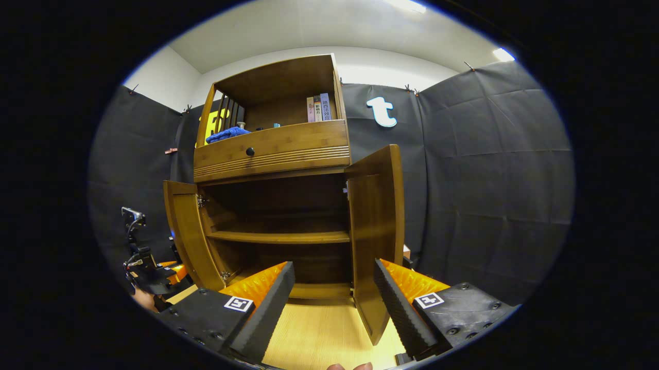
depth from camera for the round knob near x=249, y=151
A: 22 cm B: 82 cm C: 43 cm
C

Please report the distance between the lens and the shoe cabinet near x=273, y=205.
A: 39 cm B: 85 cm
B

What is the depth value of the drawer near x=273, y=150?
A: 17 cm B: 73 cm C: 44 cm D: 27 cm
C

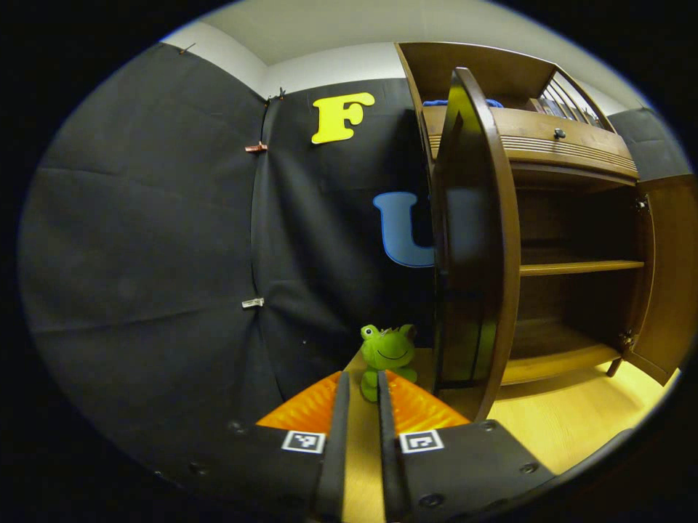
depth from camera for point x=329, y=293
A: 68 cm B: 48 cm
A

Please report the distance between the lens and point x=358, y=185.
A: 62 cm B: 15 cm C: 30 cm
A

What is the depth value of point x=327, y=282?
A: 68 cm B: 33 cm
A

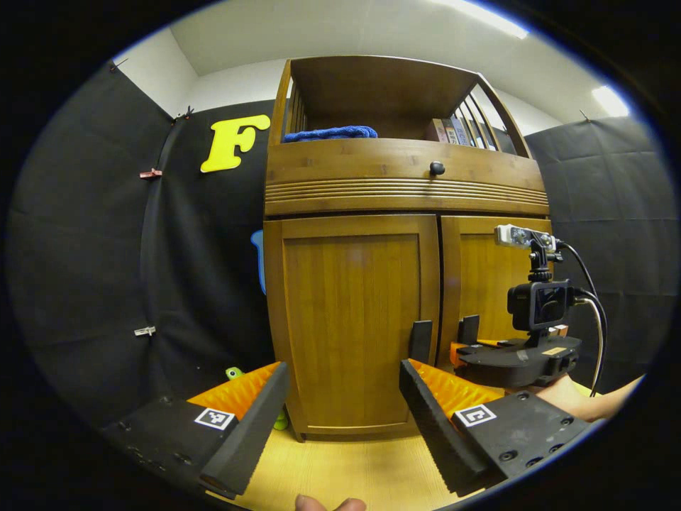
depth from camera for the blue cloth near x=331, y=133
A: 78 cm B: 41 cm C: 282 cm D: 148 cm
B

Please report the distance between the lens and the round knob near x=437, y=168.
A: 13 cm B: 54 cm C: 33 cm D: 20 cm
C

What is the depth value of the wooden shoe cabinet near x=405, y=191?
A: 18 cm B: 36 cm
B

